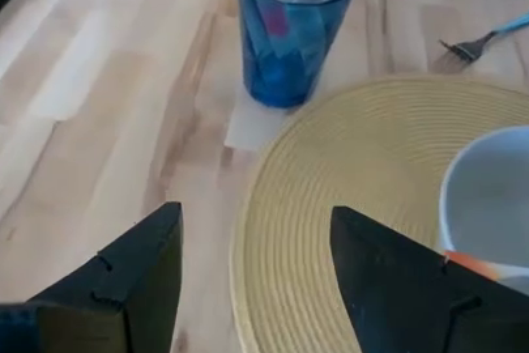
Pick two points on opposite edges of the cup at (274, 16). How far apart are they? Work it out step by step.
Real size ≈ 7.5 cm
Edge pixels: (239, 1), (332, 40)
Apparent size = √((332 − 239)² + (40 − 1)²) = 101 px
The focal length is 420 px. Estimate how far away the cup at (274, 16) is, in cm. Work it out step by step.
Distance = focal length × real size ÷ apparent size = 420 × 7.5 ÷ 101 = 31.2 cm
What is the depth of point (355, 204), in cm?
31.5
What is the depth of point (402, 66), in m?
0.41
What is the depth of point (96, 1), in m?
0.47
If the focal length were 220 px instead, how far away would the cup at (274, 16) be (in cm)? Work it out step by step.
Distance = focal length × real size ÷ apparent size = 220 × 7.5 ÷ 101 = 16.3 cm
